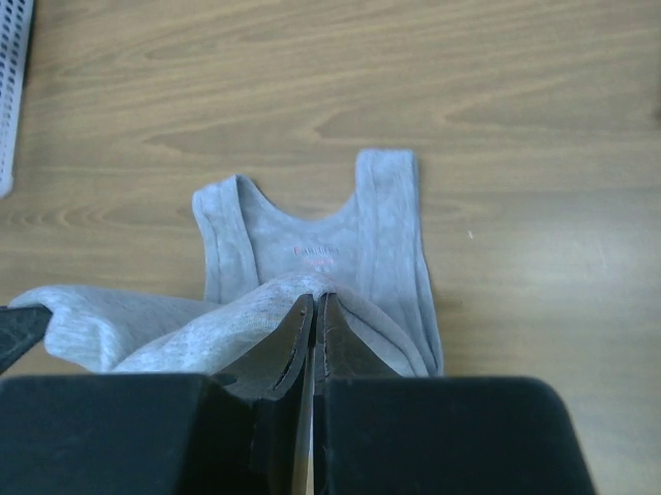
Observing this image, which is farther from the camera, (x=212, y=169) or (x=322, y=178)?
(x=212, y=169)

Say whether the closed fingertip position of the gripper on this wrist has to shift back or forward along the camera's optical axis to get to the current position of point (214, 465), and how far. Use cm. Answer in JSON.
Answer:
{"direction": "back", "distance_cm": 11.3}

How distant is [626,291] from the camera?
26.6cm

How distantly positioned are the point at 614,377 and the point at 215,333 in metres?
0.258

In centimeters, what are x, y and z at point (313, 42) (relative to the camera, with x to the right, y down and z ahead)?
(-1.7, -18.4, 35.9)

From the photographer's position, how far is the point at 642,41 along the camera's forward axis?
0.907 feet

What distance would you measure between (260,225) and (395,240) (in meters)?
0.119

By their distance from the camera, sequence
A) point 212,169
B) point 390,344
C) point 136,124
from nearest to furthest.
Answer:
point 390,344 → point 212,169 → point 136,124

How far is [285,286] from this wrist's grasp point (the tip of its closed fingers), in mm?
15

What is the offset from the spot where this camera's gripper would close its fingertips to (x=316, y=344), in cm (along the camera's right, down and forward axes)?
(0.1, 0.4, -4.9)

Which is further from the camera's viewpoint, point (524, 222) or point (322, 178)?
point (322, 178)

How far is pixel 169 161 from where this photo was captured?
1.311 feet

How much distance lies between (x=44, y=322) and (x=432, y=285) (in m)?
0.243

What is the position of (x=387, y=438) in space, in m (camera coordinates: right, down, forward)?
(0.004, 0.014, 0.031)

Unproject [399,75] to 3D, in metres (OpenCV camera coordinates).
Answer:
(0.054, -0.142, 0.331)

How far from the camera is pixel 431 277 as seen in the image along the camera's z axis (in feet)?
1.010

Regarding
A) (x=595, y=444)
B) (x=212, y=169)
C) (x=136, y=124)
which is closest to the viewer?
(x=595, y=444)

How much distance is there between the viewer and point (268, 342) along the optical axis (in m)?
0.097

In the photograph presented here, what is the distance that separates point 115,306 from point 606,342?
29.9cm

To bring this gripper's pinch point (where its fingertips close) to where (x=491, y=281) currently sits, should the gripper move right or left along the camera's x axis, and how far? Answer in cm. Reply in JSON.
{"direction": "right", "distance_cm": 12.0}

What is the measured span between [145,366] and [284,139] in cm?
24.3

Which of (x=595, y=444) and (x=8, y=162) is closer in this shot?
(x=595, y=444)

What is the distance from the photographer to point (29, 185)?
46.4 cm

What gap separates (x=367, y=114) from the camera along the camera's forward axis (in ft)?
1.105

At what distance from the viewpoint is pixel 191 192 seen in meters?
0.387

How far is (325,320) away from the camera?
0.373 ft

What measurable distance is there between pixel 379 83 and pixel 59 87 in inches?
14.86
